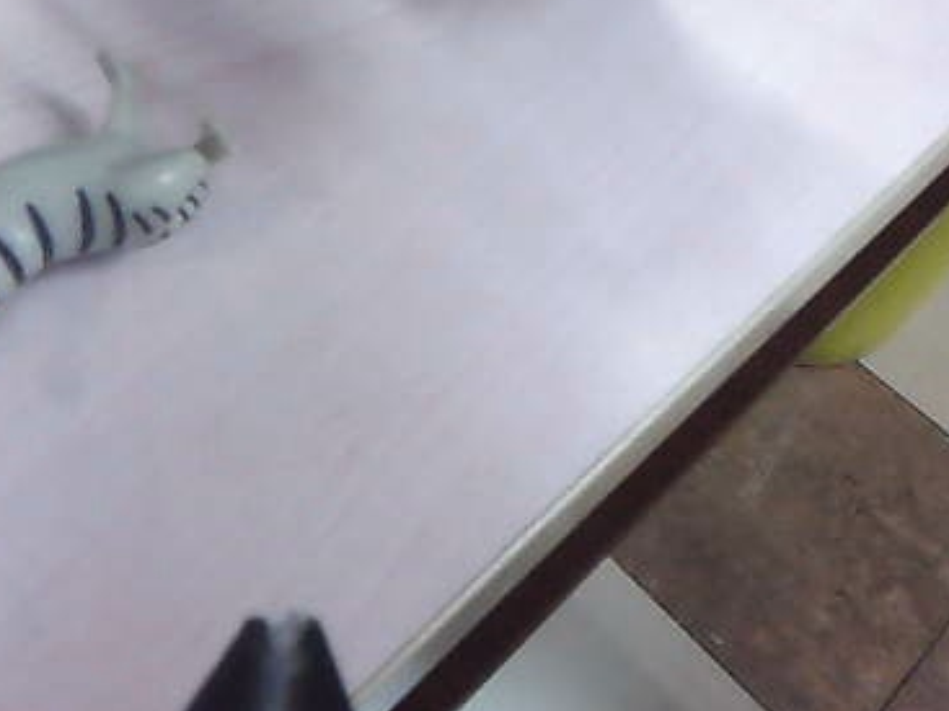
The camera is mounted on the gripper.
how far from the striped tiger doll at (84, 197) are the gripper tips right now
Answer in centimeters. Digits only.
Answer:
9.2
